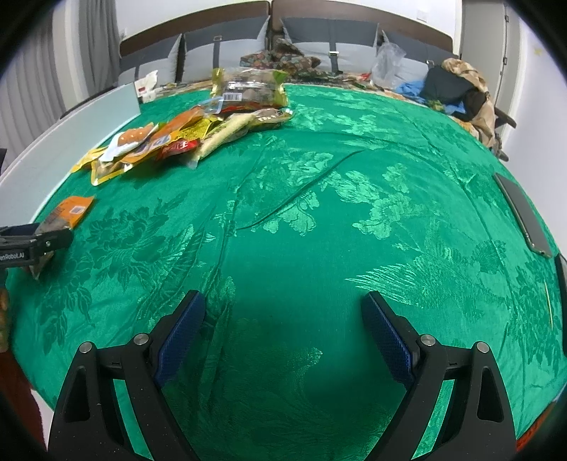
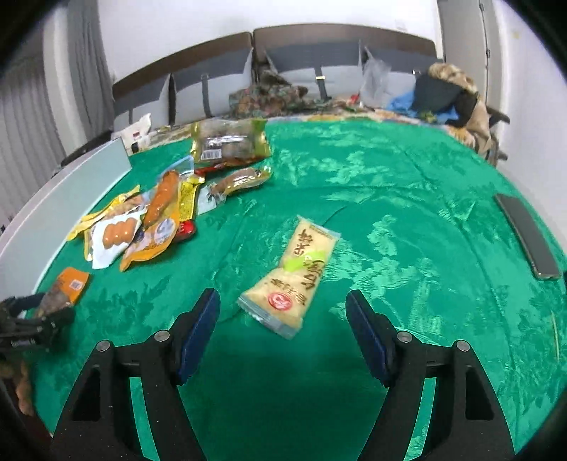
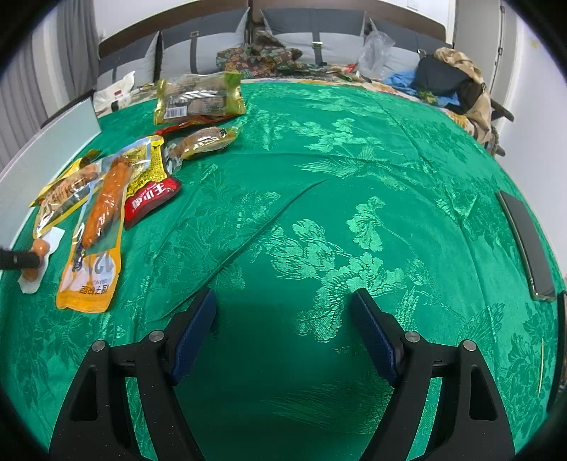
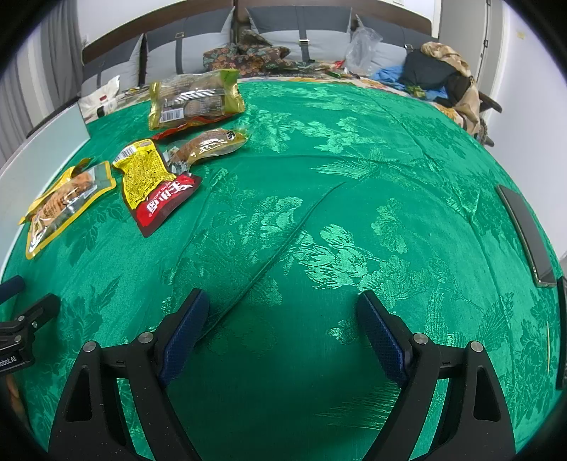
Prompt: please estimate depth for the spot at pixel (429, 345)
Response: approx. 6.2 cm

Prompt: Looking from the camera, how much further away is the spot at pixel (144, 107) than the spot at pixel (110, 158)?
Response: approx. 14.5 cm

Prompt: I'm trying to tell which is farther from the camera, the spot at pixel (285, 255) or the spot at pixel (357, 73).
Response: the spot at pixel (357, 73)

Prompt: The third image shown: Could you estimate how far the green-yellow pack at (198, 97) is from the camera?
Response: approx. 23.9 cm

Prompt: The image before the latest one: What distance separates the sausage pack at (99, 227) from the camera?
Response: approx. 14.6 cm

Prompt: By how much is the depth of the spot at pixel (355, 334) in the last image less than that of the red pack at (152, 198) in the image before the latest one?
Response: 6.1 cm

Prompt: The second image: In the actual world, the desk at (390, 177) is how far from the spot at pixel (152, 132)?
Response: approx. 136.2 cm

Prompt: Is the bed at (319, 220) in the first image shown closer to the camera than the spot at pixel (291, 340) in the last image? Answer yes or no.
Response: no

